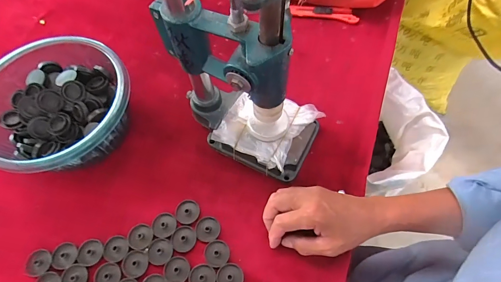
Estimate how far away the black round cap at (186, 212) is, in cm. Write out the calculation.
Opposite edges: (175, 212), (200, 212)
True span: about 3.5 cm
Span in the image = 200 - 175 = 25 px
Focal length: about 300 px
Depth = focal length * true span / span in the image = 300 * 3.5 / 25 = 42.0 cm
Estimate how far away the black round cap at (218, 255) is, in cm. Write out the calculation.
Opposite edges: (217, 240), (217, 267)
True span: about 3.7 cm
Span in the image = 267 - 240 = 27 px
Depth = focal length * true span / span in the image = 300 * 3.7 / 27 = 41.1 cm
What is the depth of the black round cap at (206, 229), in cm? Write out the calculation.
Opposite edges: (208, 216), (208, 242)
True span: about 3.6 cm
Span in the image = 242 - 216 = 26 px
Depth = focal length * true span / span in the image = 300 * 3.6 / 26 = 41.5 cm
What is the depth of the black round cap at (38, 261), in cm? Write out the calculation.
Opposite edges: (38, 249), (38, 276)
True span: about 3.6 cm
Span in the image = 276 - 249 = 27 px
Depth = focal length * true span / span in the image = 300 * 3.6 / 27 = 40.0 cm
